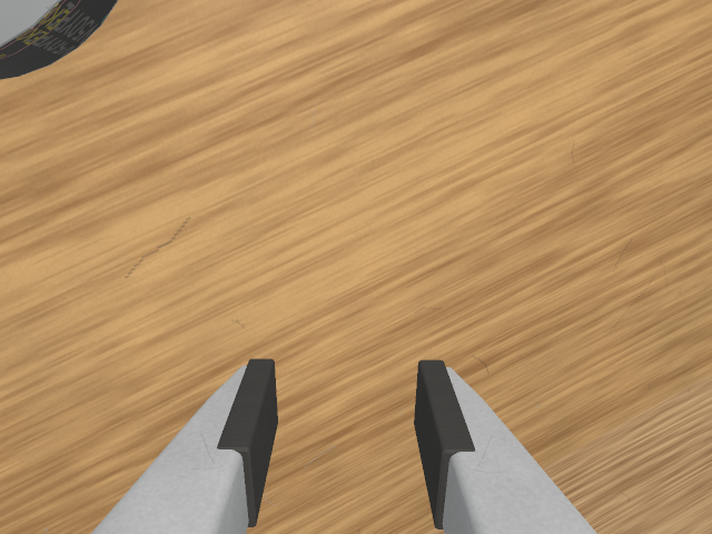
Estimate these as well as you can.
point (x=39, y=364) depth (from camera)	12.5 cm
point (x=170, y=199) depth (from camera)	12.2 cm
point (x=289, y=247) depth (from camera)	13.5 cm
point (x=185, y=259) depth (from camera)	12.8 cm
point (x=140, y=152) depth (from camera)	11.6 cm
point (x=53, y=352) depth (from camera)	12.5 cm
